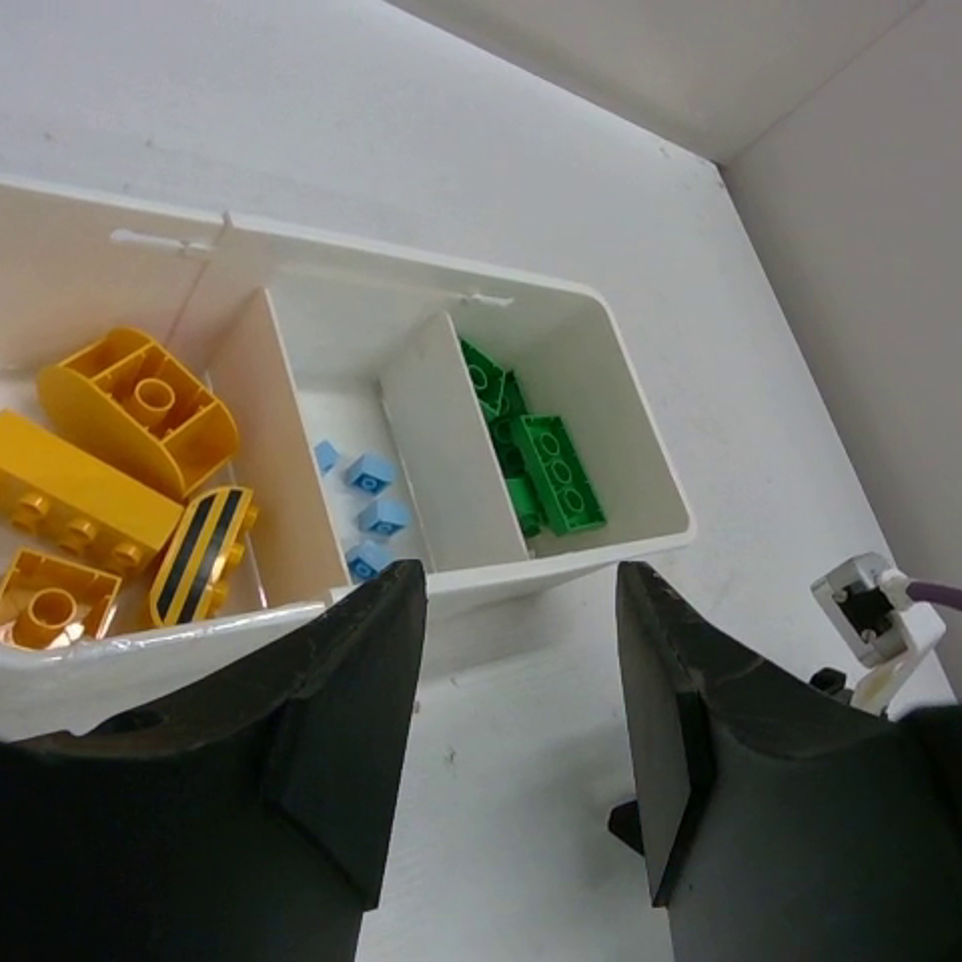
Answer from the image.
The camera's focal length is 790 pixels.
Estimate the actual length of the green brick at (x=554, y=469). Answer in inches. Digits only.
2.5
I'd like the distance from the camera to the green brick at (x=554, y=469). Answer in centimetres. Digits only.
39.4
